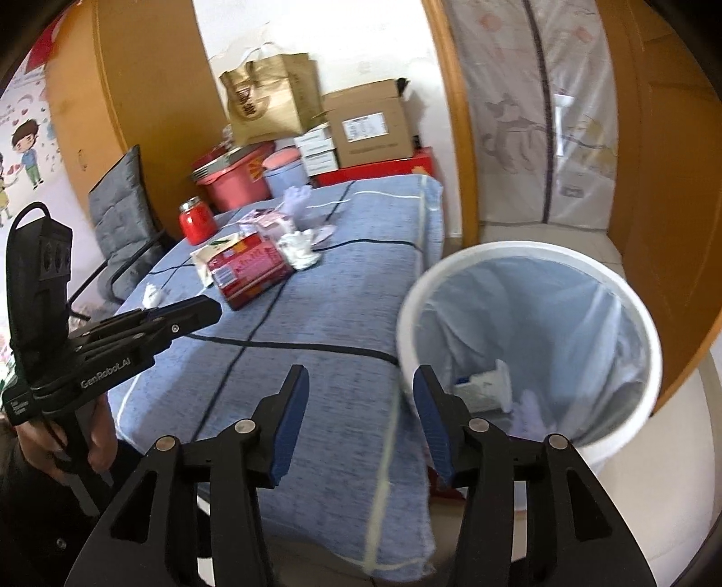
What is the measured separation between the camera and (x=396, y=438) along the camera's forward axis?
0.568 feet

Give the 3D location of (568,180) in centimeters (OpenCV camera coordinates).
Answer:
(100.7, -58.9, 95.0)

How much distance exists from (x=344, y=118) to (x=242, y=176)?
1.402ft

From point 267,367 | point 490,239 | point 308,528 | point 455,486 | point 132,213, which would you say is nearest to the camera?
point 455,486

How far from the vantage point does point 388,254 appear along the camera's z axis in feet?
1.02

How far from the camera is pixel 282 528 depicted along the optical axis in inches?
5.19

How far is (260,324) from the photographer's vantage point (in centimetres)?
27.5

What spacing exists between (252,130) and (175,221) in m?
0.43

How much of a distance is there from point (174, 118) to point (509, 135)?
4.599ft

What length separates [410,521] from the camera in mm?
140

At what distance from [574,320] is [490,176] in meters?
1.13

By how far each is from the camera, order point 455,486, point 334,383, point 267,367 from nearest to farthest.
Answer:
1. point 455,486
2. point 334,383
3. point 267,367

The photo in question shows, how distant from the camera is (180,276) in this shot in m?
0.44

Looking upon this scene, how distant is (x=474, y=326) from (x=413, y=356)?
14.5 centimetres

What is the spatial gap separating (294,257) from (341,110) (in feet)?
2.21

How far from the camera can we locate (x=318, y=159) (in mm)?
848

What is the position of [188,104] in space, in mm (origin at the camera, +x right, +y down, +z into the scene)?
(-699, -819, 755)

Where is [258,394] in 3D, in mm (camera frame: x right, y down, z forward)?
(-80, 72, 204)

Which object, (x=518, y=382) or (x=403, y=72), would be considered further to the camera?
(x=403, y=72)

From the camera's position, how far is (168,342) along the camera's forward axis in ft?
0.47

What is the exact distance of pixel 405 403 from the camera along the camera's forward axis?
19.3cm

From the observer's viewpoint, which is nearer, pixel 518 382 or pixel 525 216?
pixel 518 382

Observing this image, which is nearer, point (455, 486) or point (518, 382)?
point (455, 486)
